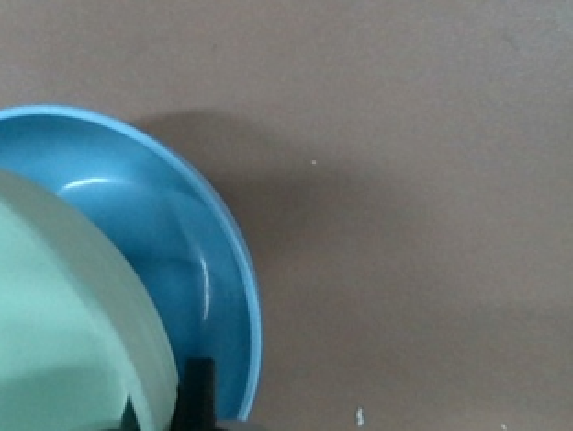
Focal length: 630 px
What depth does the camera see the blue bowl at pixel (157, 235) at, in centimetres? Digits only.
21.8
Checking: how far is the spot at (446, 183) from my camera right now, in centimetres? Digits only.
21.8
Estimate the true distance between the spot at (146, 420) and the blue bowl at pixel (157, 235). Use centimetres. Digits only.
10.0
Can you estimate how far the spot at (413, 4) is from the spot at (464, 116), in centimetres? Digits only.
4.1
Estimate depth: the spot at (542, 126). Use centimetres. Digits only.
21.0
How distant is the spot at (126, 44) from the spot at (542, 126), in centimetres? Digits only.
14.6
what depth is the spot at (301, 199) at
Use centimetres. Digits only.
22.6
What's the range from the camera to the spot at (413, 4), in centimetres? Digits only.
20.9
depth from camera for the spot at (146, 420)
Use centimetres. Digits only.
12.6
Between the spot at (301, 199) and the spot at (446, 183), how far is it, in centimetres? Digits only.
4.9
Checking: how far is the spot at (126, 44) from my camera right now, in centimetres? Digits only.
22.7
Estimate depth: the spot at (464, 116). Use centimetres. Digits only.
21.3
